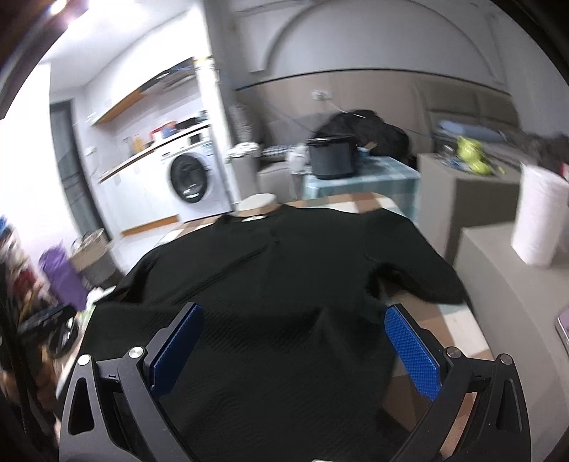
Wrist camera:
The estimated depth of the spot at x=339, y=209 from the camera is fifty-three centimetres.
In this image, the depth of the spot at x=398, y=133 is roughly one hundred forty-two centimetres.
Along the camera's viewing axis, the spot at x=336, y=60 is one hundred ninety-three centimetres out.
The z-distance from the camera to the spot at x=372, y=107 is two hundred eighteen centimetres.
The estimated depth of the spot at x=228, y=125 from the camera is one hundred eighty-four centimetres.
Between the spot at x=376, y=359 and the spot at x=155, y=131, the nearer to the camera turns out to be the spot at x=376, y=359.
